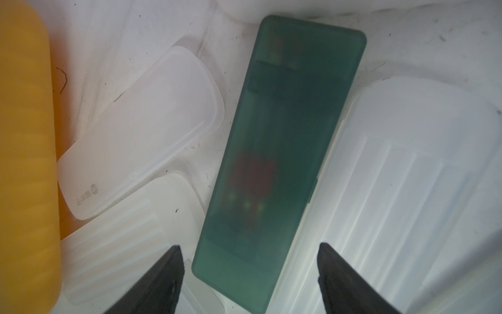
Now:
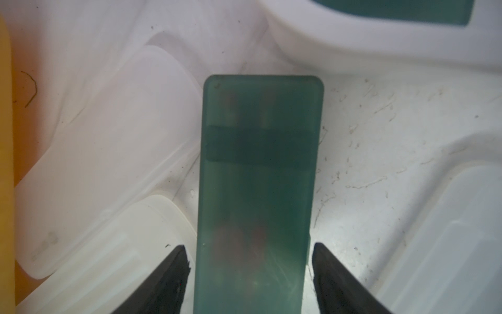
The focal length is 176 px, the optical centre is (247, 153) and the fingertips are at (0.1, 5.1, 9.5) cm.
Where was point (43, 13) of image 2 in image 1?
[67, 22]
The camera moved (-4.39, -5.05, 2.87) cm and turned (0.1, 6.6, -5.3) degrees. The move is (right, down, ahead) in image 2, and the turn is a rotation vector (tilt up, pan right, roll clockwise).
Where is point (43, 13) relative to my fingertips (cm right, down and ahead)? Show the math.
In image 1: (67, 22)
Lens distortion: small
With the camera's turn undone = (67, 22) rotated by (-0.1, -6.6, 5.3) degrees = (36, -15)
Parallax in y = -15 - 13 = -28 px
Pixels from centre = -15 - 153 = -168 px
Depth = (focal length * move down - pixels from centre * move ahead) / parallax = (176 * (-5.05) - (-168) * 2.87) / (-28) = (-888.8 - (-482.16)) / (-28) = -406.64 / (-28) = 14.5 cm
Right of the camera ~ -16.9 cm
Down from the camera ~ -10.8 cm
Offset = (right, down, depth) - fingertips = (-16.9, -10.8, 14.5) - (0.1, 5.1, 9.5) = (-17.0, -15.9, 5.0) cm
Is that point where the fingertips would close? no
